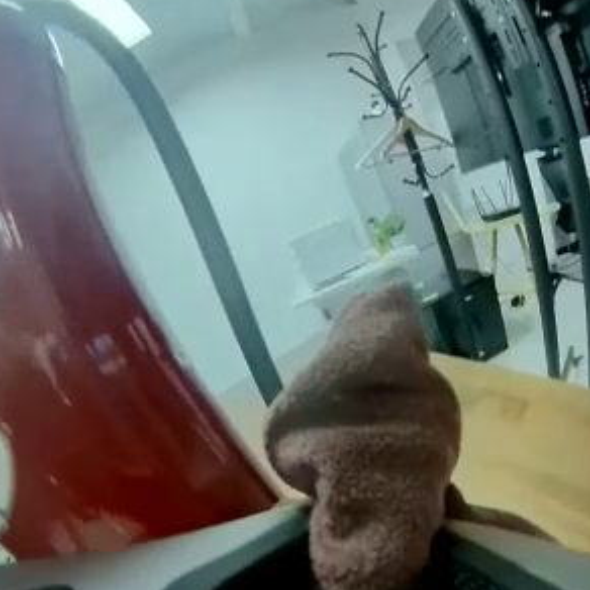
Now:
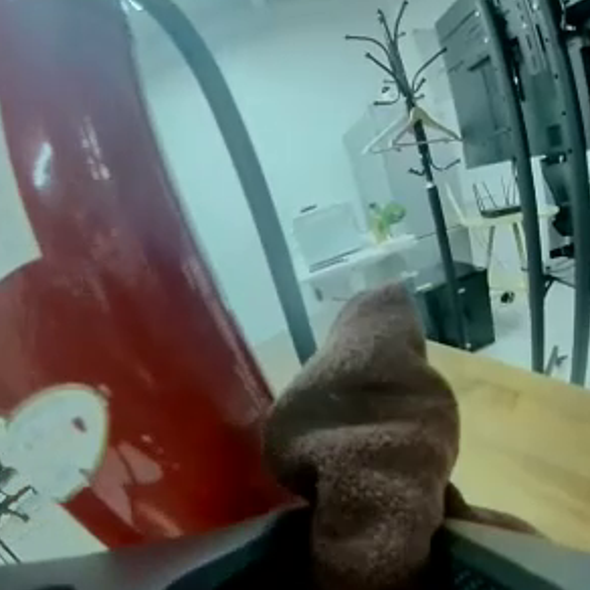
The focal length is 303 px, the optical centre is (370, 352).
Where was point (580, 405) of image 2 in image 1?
out of view
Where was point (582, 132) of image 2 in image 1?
[572, 120]
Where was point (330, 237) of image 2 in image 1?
[332, 255]
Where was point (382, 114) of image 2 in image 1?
[372, 127]
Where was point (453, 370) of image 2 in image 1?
[460, 378]
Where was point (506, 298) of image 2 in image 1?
[516, 302]
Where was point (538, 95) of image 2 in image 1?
[524, 89]
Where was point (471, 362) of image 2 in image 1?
[481, 372]
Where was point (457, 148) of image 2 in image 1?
[450, 154]
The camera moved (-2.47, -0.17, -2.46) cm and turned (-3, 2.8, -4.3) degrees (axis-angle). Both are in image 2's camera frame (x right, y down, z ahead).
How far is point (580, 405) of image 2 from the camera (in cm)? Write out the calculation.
Same point in image 1: out of view, so can't triangulate
Depth by eye ≈ 29.2 cm
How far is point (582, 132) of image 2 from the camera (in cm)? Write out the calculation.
Same point in image 1: (572, 120)
Lens distortion: too large to triangulate
Depth by eye ≈ 52.8 cm
